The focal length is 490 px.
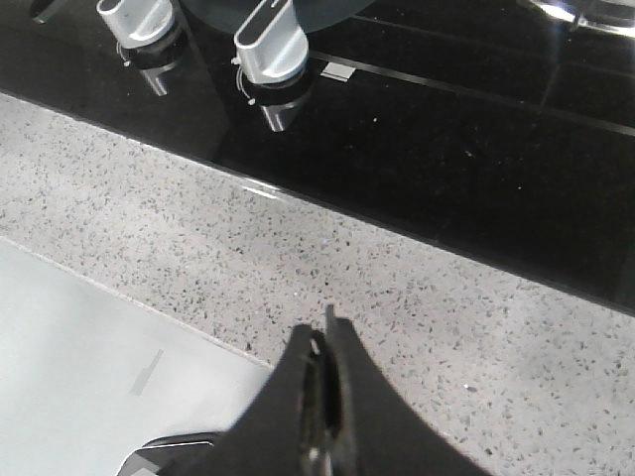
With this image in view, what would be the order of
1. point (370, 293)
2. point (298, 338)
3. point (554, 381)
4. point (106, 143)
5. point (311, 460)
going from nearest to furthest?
point (311, 460)
point (298, 338)
point (554, 381)
point (370, 293)
point (106, 143)

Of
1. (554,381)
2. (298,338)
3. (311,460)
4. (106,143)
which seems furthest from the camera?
(106,143)

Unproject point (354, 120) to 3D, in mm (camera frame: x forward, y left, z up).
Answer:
(274, -23, 59)

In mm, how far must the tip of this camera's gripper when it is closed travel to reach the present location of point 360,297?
121

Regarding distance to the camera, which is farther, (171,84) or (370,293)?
(171,84)

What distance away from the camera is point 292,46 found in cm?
27.8

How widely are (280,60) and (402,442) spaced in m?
0.24

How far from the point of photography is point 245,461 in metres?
0.06

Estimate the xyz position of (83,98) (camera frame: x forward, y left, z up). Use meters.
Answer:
(0.313, 0.147, 0.081)

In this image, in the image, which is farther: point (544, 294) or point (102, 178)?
point (102, 178)

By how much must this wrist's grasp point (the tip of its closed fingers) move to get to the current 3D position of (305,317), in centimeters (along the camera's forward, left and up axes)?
(12.0, 0.7, -1.2)

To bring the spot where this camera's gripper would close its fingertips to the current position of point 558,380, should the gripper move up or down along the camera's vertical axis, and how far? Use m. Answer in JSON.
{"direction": "down", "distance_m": 0.033}

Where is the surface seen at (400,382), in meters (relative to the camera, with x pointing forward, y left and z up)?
(0.218, -0.038, -0.069)

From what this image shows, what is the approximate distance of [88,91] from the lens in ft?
1.03

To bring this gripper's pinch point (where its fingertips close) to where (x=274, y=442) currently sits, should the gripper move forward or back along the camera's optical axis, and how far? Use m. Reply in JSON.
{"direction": "back", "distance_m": 0.048}

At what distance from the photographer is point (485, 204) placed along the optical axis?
9.46 inches

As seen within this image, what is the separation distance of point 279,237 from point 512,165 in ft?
0.41

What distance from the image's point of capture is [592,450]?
195 mm

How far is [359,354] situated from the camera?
9.5 centimetres

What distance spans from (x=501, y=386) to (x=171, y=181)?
20.0cm

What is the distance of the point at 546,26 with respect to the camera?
0.28m

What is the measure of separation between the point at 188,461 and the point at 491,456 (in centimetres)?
13.2

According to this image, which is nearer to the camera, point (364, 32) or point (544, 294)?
point (544, 294)

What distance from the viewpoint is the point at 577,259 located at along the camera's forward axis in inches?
8.77

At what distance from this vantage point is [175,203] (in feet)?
0.90

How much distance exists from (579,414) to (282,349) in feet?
0.42

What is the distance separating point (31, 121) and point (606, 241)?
336mm
